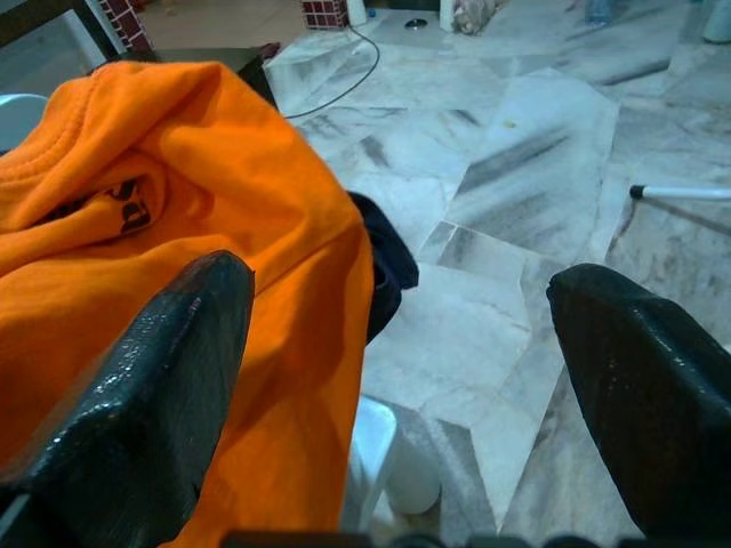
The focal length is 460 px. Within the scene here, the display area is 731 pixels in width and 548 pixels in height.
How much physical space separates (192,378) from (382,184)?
1150 millimetres

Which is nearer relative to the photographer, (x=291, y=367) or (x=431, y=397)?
(x=291, y=367)

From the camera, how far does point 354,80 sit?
1.555 m

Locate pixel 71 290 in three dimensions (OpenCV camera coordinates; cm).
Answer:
(-8.3, 0.6, 13.0)

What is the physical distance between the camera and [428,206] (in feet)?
3.661

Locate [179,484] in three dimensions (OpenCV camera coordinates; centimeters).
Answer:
(-2.7, 3.1, 6.6)

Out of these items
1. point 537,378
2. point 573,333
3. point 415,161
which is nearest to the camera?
point 573,333

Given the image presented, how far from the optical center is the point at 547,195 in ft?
3.525

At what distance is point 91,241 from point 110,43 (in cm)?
104.5

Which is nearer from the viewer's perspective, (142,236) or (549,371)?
(142,236)

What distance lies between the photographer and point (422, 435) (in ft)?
2.574

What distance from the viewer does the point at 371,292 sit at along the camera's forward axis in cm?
18.4

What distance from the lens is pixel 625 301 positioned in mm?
76

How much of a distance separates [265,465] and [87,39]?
4.030 feet

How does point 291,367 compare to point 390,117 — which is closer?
point 291,367

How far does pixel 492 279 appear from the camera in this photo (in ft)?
3.133

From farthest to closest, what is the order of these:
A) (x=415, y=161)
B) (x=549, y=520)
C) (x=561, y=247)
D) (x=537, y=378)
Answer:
(x=415, y=161), (x=561, y=247), (x=537, y=378), (x=549, y=520)

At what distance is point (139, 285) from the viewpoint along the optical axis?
14.9cm

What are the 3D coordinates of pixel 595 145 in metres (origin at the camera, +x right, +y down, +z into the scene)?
(0.578, -0.315, 1.156)

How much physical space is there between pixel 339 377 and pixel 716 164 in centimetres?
121.8

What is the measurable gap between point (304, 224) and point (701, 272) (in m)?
0.983

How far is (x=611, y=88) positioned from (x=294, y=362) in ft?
4.739

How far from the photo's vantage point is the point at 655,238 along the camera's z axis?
3.129 ft
